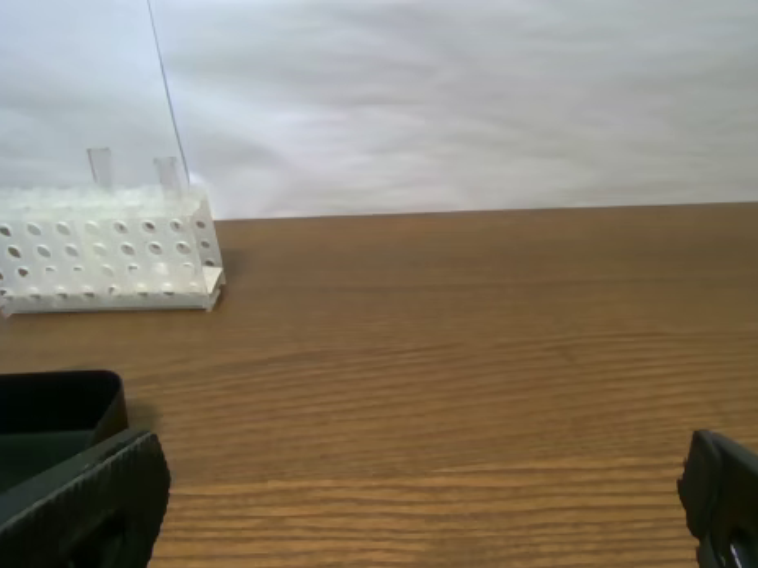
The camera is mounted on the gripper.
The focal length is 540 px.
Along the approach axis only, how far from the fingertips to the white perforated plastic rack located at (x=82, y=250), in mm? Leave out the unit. 287
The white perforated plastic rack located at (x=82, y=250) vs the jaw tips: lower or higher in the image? higher
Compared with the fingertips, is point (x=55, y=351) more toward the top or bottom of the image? top
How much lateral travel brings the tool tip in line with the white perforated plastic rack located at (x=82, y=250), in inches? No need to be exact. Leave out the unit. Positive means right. -11
